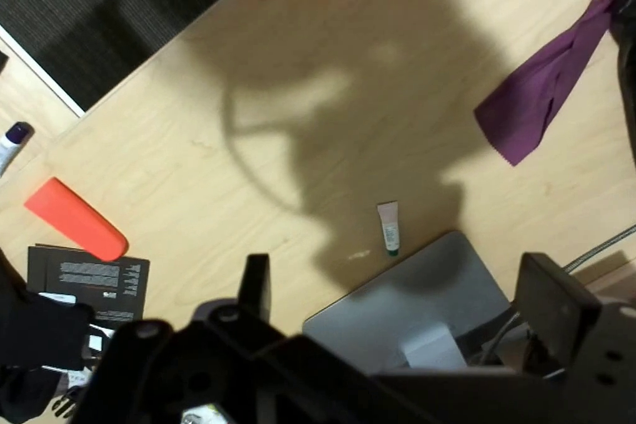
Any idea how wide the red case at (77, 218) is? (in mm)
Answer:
Probably around 43 mm.
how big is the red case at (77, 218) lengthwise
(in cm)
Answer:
Around 10.5 cm, longest side.
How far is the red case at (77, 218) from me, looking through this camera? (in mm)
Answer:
Somewhere near 481 mm.
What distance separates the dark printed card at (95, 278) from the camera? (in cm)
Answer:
53.2 cm from the camera.
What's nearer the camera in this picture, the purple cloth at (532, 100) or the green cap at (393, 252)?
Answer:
The purple cloth is closer.
